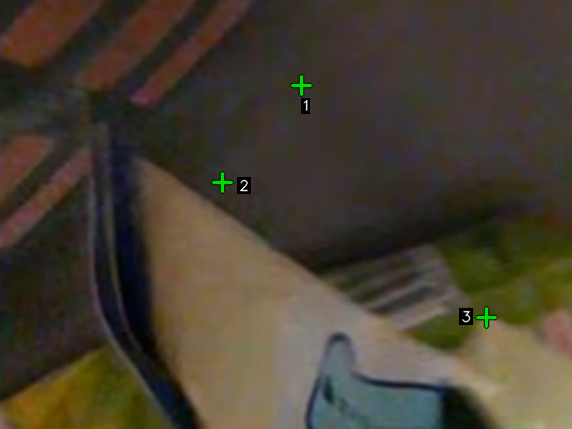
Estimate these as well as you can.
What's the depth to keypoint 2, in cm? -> Approx. 16.4 cm.
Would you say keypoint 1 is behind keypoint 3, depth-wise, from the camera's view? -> Yes.
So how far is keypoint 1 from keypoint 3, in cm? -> Approx. 6.0 cm.
